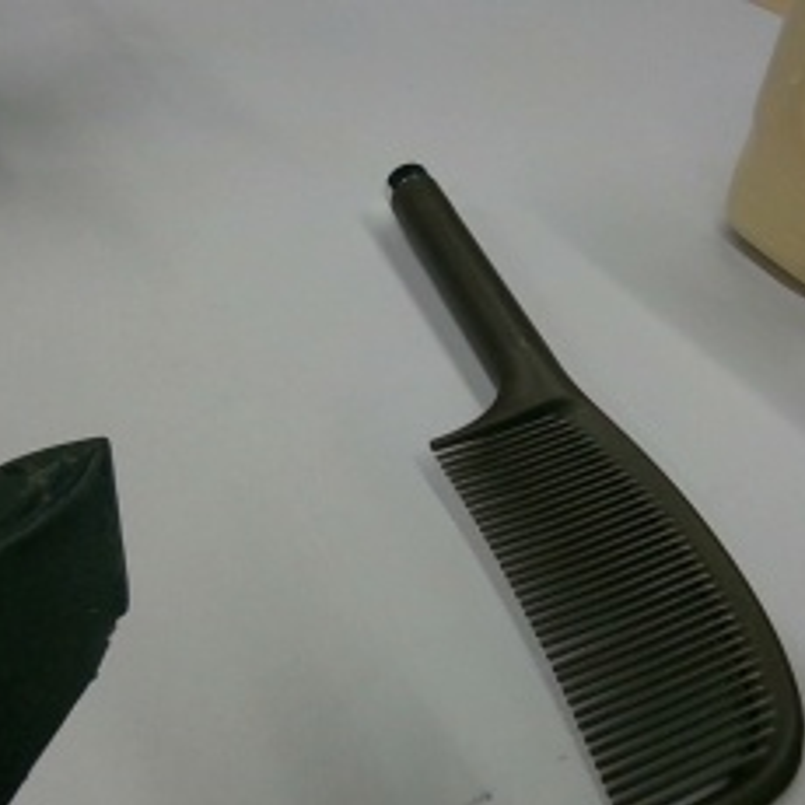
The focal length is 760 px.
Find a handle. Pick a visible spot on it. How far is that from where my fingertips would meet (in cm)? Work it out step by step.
Where the fingertips would meet: pixel (485, 463), depth ≈ 11.2 cm
Handle: pixel (523, 365), depth ≈ 21.3 cm
Forward = object depth − fingertip depth = 21.3 − 11.2 = 10.1 cm
Right of the fingertips ≈ 1.8 cm
Down from the fingertips ≈ -2.1 cm
Distance = √(forward² + right² + down²) = √(10.1² + 1.8² + (-2.1)²) = 10.5 cm
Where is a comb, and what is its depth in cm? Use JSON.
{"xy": [642, 607], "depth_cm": 16.9}
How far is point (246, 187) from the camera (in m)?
0.300
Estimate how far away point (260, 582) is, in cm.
18.2
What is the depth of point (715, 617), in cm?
16.6
